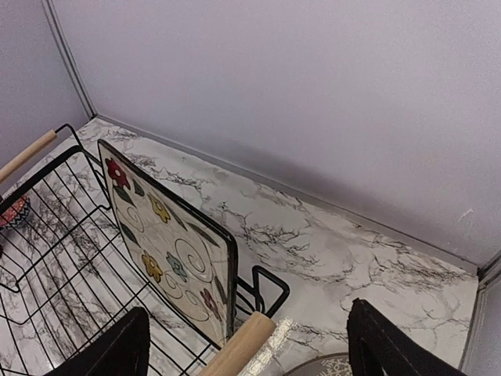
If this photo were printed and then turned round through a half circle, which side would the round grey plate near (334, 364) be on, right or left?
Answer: left
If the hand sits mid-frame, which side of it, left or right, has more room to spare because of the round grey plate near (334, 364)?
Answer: left
